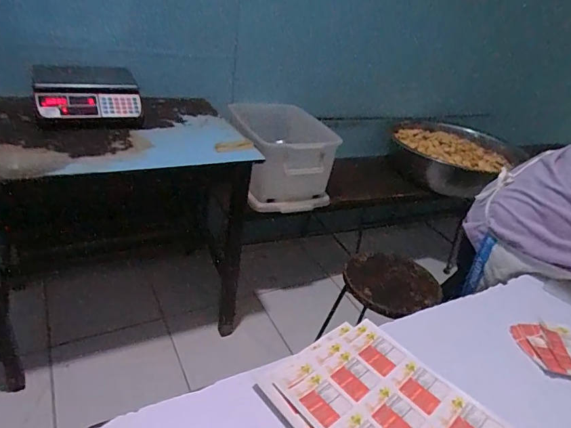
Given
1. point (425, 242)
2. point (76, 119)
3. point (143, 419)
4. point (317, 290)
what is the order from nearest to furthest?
point (143, 419), point (76, 119), point (317, 290), point (425, 242)

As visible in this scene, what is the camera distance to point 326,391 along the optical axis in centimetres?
56.3

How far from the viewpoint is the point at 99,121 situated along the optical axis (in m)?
1.197

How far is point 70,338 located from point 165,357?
1.133ft

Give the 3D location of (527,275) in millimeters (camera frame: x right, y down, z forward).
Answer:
(510, 131, 869)

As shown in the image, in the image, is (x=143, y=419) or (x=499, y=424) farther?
(x=499, y=424)

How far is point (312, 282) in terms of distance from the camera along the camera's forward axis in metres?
1.987

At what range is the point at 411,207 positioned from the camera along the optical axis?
80.23 inches

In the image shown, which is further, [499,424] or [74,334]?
[74,334]

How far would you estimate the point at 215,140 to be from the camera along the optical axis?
4.231 feet

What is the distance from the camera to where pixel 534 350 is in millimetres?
686

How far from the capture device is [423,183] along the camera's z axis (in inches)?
75.83

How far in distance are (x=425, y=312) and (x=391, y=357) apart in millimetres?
141

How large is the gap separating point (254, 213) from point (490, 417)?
1059mm

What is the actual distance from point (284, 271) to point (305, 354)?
1344 mm

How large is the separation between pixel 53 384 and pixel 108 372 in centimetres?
17.5

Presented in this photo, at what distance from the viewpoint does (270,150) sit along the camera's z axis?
1.386 metres

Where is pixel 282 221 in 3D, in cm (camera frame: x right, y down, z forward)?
(-1.2, 3.1, 159.3)

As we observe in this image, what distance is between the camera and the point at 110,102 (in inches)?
47.91

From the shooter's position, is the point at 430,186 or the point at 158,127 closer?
the point at 158,127

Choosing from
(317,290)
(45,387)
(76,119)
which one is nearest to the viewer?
(76,119)

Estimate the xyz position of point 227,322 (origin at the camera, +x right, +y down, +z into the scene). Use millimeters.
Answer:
(-235, 440, 1634)

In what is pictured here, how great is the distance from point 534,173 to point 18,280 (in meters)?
1.577
